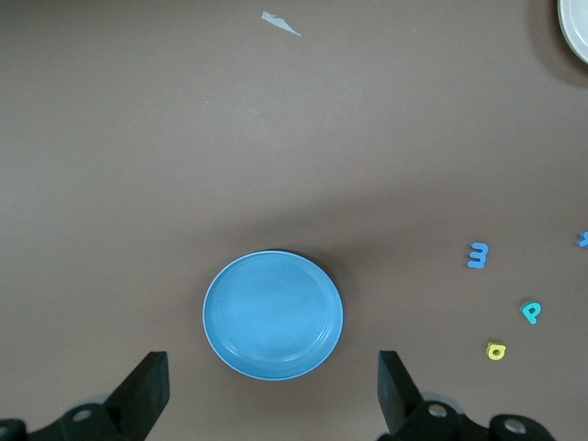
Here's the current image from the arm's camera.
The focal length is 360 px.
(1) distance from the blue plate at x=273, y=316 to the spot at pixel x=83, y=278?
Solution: Approximately 28.3 cm.
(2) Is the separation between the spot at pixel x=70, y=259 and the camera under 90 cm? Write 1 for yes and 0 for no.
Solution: 1
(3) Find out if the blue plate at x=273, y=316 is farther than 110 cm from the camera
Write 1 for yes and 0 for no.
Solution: 0
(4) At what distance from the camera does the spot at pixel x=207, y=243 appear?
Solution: I'd estimate 50.5 cm.
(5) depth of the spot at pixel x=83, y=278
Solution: It's 51.6 cm away.
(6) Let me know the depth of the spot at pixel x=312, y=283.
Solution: I'd estimate 50.9 cm.
